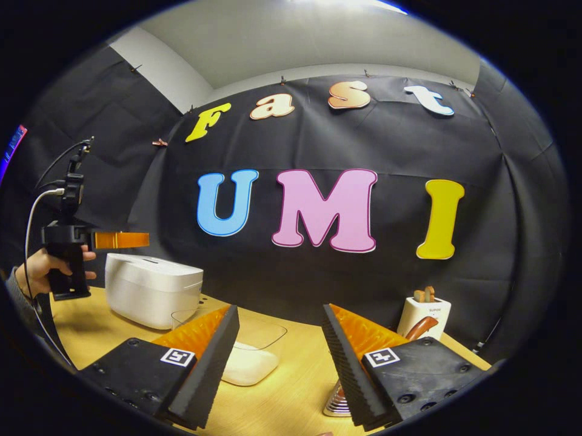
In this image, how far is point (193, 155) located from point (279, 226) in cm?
65.3

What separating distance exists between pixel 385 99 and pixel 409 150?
0.34 m

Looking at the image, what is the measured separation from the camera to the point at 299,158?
0.70m

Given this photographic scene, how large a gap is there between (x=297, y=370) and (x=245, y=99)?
1.36 metres

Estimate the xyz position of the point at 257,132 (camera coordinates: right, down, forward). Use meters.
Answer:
(-0.146, -0.438, 0.793)

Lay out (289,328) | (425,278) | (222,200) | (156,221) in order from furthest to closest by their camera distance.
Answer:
(156,221), (222,200), (289,328), (425,278)

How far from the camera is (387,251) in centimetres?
56.3

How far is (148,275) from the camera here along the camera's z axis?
333mm

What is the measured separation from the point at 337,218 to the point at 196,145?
848mm

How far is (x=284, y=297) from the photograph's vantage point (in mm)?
667

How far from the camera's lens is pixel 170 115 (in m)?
1.03

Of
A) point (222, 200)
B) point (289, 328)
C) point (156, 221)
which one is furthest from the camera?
point (156, 221)

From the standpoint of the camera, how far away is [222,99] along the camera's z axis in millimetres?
1019

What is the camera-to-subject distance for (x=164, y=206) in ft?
2.85

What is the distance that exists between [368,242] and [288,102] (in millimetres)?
813

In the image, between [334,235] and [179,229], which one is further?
[179,229]

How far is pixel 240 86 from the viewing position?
1.65m

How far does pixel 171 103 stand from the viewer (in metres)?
1.02

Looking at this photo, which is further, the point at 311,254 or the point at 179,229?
the point at 179,229

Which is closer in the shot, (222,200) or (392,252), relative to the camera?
(392,252)

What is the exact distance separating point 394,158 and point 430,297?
529 millimetres

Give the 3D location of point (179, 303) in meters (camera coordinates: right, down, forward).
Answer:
(-0.274, 0.240, 0.383)

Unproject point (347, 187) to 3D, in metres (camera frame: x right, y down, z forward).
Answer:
(0.188, -0.115, 0.617)
